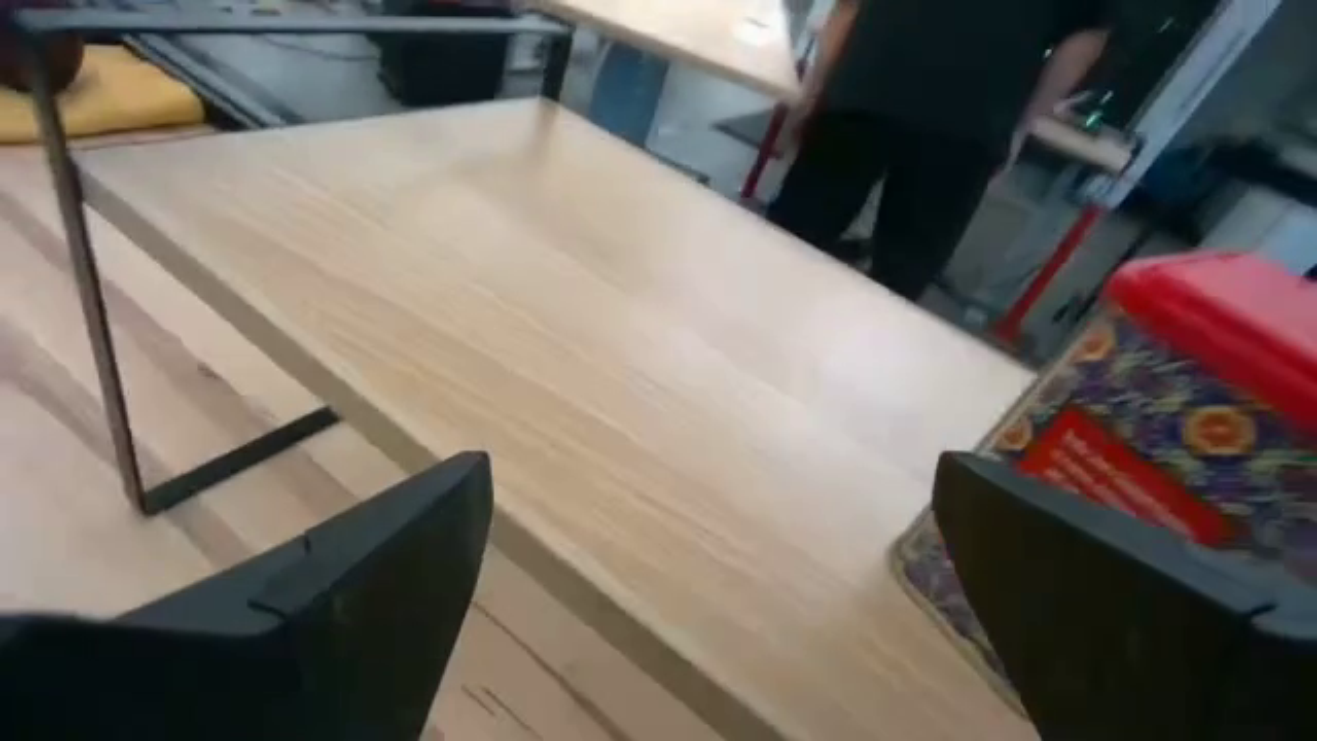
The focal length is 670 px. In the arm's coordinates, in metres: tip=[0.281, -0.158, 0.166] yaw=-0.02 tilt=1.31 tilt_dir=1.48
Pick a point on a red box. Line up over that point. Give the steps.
Red box: at (1173, 431)
Spot straight below the gripper: (665, 599)
Offset right in the picture ≈ 0.067 m
Offset up in the picture ≈ 0.002 m
Picture right, in the arm's axes = (cos(yaw), sin(yaw)) = (cos(-0.02), sin(-0.02)) = (1.000, -0.020)
Picture up, in the arm's axes = (-sin(yaw), cos(yaw)) = (0.020, 1.000)
Move = offset right * picture right + offset up * picture up = 0.067 * (1.000, -0.020) + 0.002 * (0.020, 1.000) = (0.067, 0.001) m
Target = tip + move = (0.281, -0.158) + (0.067, 0.001) = (0.348, -0.157) m
Distance to move = sqrt(0.067^2 + 0.001^2) = 0.067 m
Lined up before the move (within 0.02 m)? 0.067 >= 0.02, so no
